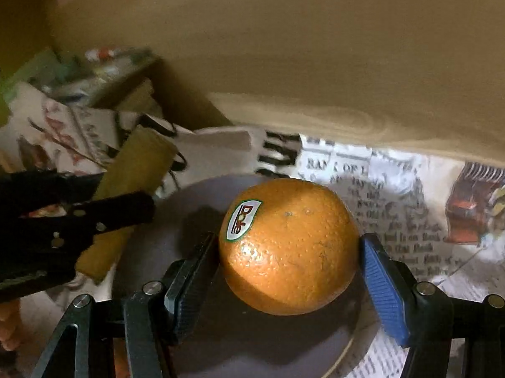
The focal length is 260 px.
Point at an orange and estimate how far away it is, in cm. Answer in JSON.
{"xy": [288, 233], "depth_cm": 9.7}
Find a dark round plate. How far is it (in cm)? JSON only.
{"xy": [244, 359], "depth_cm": 13.4}
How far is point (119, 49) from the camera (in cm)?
24.0
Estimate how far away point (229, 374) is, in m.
0.12
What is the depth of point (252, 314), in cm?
15.8
